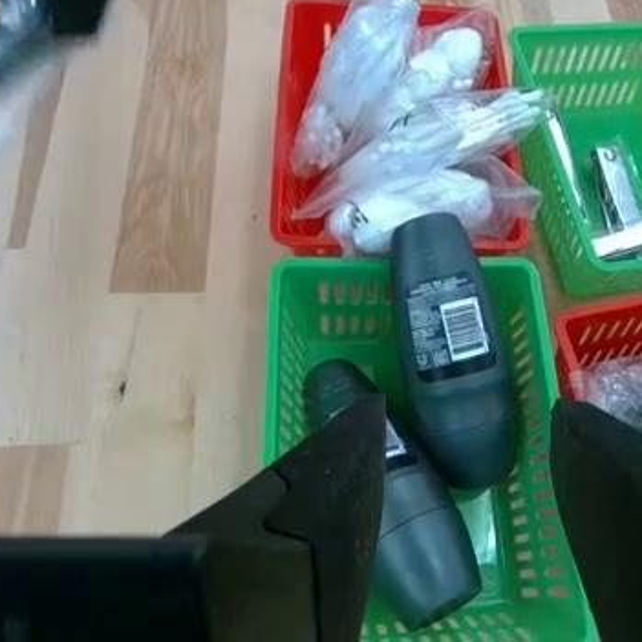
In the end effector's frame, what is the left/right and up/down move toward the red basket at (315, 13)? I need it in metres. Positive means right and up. [-0.062, 0.097]
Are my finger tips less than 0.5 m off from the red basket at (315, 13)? yes
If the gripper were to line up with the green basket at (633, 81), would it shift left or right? right
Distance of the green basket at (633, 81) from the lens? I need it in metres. 0.361
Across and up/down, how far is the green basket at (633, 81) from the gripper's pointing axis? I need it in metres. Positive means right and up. [0.126, 0.064]
